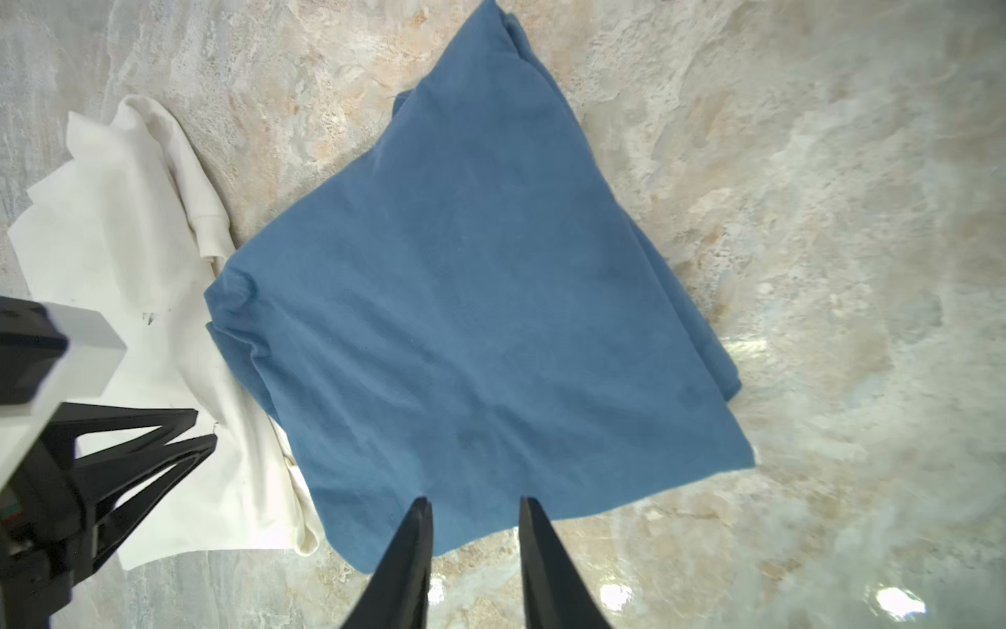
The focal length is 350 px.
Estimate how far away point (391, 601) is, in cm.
6.1
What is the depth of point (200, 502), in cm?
30.6
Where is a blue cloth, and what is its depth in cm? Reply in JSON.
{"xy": [473, 344], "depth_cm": 18.7}
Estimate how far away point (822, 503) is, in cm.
16.7
